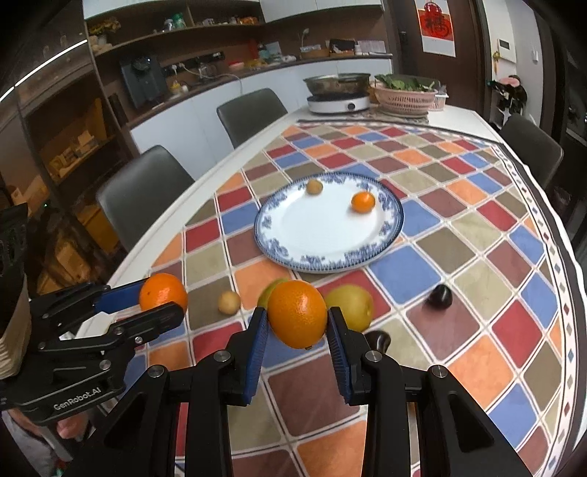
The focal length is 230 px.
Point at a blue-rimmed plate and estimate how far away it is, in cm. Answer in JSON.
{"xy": [314, 234], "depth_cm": 30.9}
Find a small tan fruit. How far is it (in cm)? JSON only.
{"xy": [229, 302], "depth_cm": 24.0}
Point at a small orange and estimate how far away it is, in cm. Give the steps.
Location: (296, 307)
Edges: (267, 314), (326, 314)
Span in pixels = 326 - 267 = 59 px
Physical span ≈ 2.9 cm
Depth = focal length * physical span / span in pixels = 230 * 2.9 / 59 = 11.3 cm
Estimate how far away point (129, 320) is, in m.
0.101
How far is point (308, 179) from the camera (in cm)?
39.2
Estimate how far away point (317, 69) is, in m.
1.449
